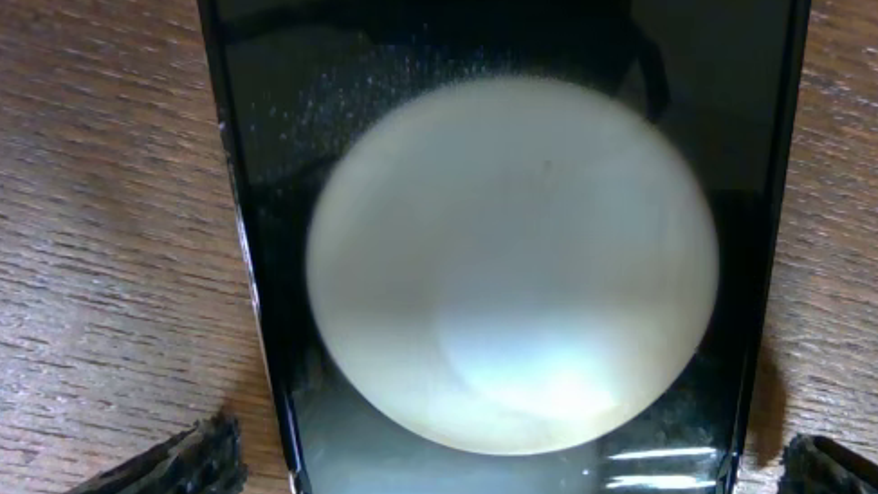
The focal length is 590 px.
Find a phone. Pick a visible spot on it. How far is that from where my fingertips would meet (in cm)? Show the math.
Where the fingertips would meet: pixel (518, 462), depth ≈ 9.5 cm
Phone: pixel (361, 17), depth ≈ 7.4 cm
Forward = object depth - fingertip depth = 7.4 - 9.5 = -2.1 cm
Right of the fingertips ≈ -2.0 cm
Down from the fingertips ≈ -6.4 cm
Total distance = √(forward² + right² + down²) = √((-2.1)² + (-2.0)² + (-6.4)²) = 7.0 cm
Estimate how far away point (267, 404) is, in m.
0.098
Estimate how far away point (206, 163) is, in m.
0.084
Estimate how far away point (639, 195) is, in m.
0.082
